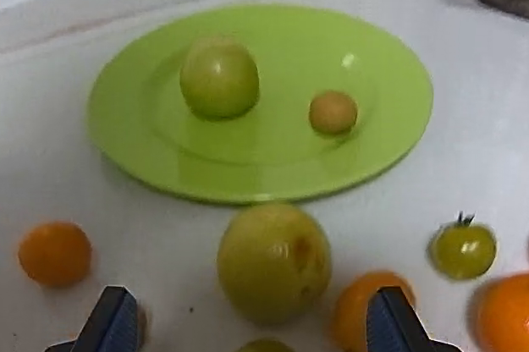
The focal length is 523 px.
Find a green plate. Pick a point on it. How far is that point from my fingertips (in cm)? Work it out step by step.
Where the fingertips would meet: pixel (257, 299), depth ≈ 12.9 cm
Green plate: pixel (125, 117), depth ≈ 31.5 cm
Forward = object depth - fingertip depth = 31.5 - 12.9 = 18.6 cm
Right of the fingertips ≈ -8.0 cm
Down from the fingertips ≈ -6.0 cm
Distance = sqrt(forward^2 + right^2 + down^2) = sqrt(18.6^2 + (-8.0)^2 + (-6.0)^2) = 21.1 cm
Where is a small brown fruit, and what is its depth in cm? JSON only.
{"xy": [332, 111], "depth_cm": 29.1}
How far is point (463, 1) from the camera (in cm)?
46.1
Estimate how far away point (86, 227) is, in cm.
26.7
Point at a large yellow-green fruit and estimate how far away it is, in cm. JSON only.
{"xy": [274, 263], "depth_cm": 19.3}
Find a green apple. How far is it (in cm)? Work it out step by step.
Position in the image: (219, 78)
Opposite edges: (211, 37), (225, 120)
Size in the image = sqrt((225 - 211)^2 + (120 - 37)^2) = 84 px
Real size ≈ 5.2 cm
Depth = focal length * real size / size in the image = 523 * 5.2 / 84 = 32.4 cm
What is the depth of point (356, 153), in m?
0.279
